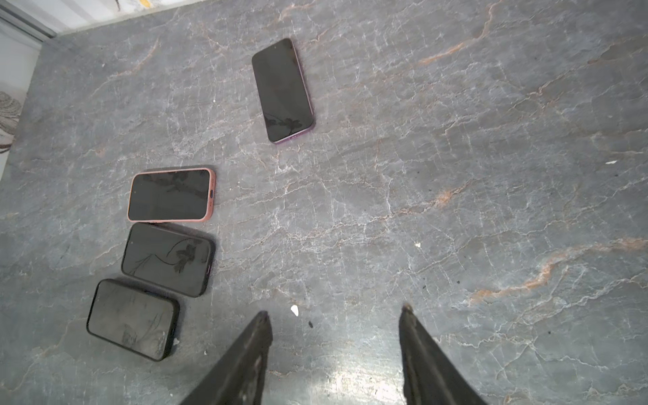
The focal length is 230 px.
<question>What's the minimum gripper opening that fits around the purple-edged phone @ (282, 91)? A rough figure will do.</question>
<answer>0.07 m</answer>
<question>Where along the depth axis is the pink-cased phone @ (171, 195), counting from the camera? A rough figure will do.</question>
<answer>0.35 m</answer>
